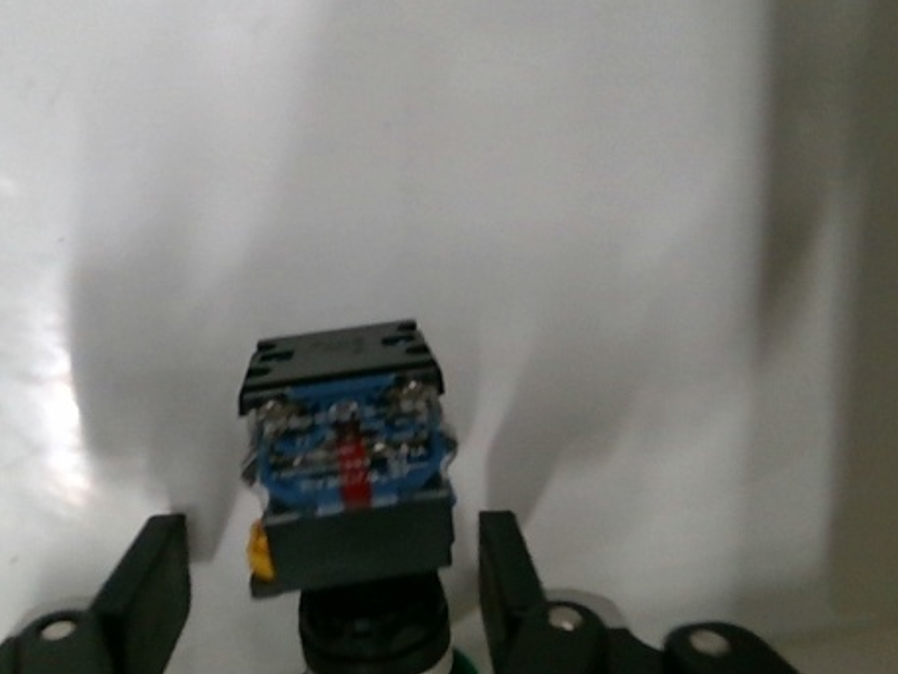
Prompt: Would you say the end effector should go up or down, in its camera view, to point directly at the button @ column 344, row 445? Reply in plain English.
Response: Looks like up.

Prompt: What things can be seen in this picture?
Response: A push-button switch with a black and blue body lies on a white surface, with two black gripper fingers near the bottom.

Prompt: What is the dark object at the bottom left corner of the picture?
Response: A black gripper finger

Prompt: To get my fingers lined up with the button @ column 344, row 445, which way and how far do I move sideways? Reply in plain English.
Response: Roughly 0.4 cm to the right for the button @ column 344, row 445.

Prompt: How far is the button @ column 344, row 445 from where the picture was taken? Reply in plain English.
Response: About 12.7 cm from the camera.

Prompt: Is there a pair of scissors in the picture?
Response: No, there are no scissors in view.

